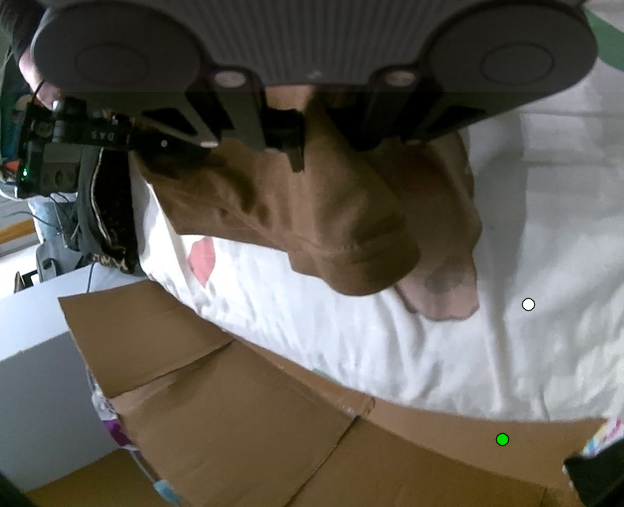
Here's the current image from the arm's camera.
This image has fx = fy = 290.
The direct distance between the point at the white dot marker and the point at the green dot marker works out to 16 cm.
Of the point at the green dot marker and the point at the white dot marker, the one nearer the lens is the point at the white dot marker.
